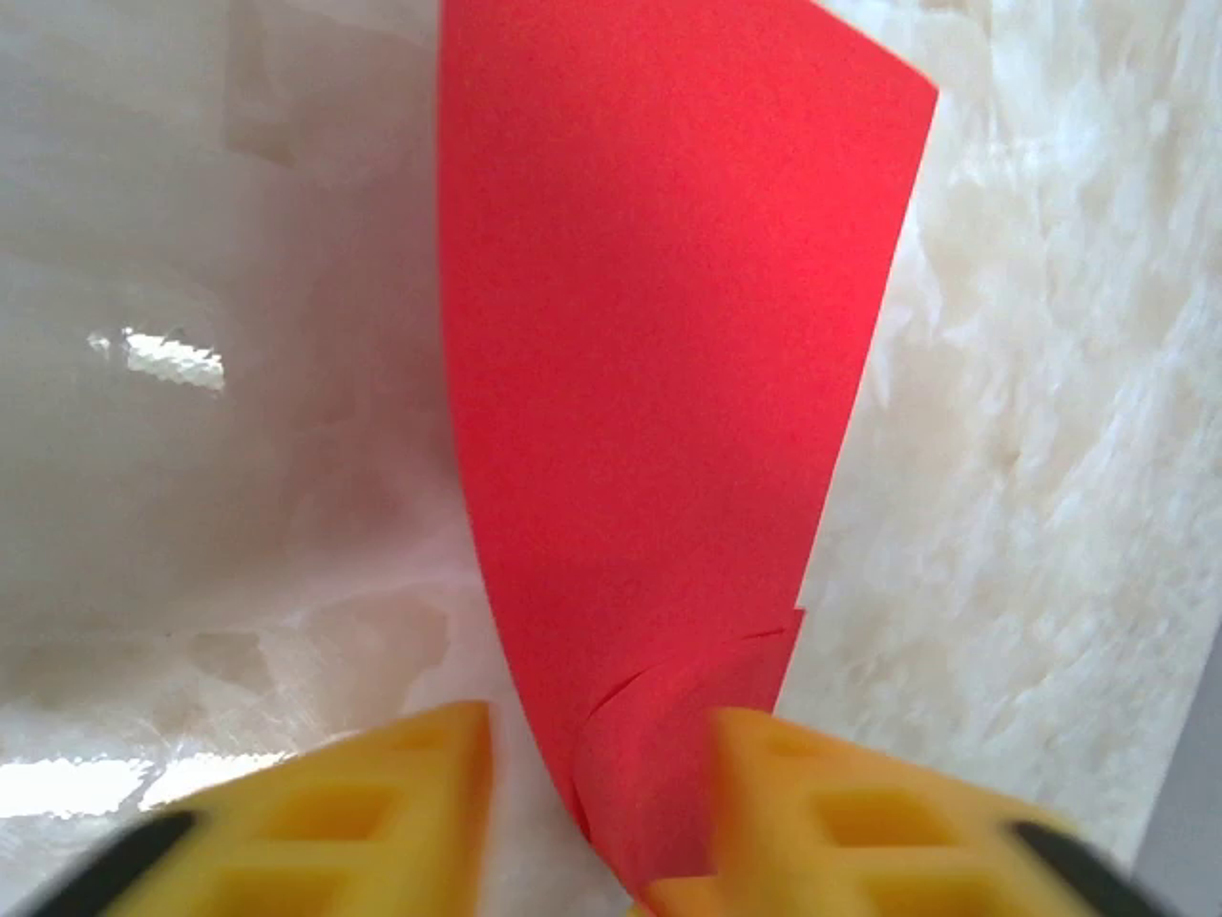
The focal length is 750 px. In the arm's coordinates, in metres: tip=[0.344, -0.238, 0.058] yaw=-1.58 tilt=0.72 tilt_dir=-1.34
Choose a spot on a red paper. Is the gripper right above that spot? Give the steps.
Red paper: at (652, 587)
Spot straight below the gripper: (441, 614)
Gap right in the picture ~ 0.027 m
Gap up in the picture ~ 0.004 m
Picture right, in the arm's axes = (cos(yaw), sin(yaw)) = (cos(-1.58), sin(-1.58)) = (-0.009, -1.000)
Picture up, in the arm's axes = (-sin(yaw), cos(yaw)) = (1.000, -0.009)
Move = gap right * picture right + gap up * picture up = 0.027 * (-0.009, -1.000) + 0.004 * (1.000, -0.009) = (0.004, -0.027) m
New position = tip + move = (0.344, -0.238) + (0.004, -0.027) = (0.348, -0.265) m
Length of the move = sqrt(0.004**2 + (-0.027)**2) = 0.027 m
Lined up (within 0.02 m)? 0.027 >= 0.02, so no
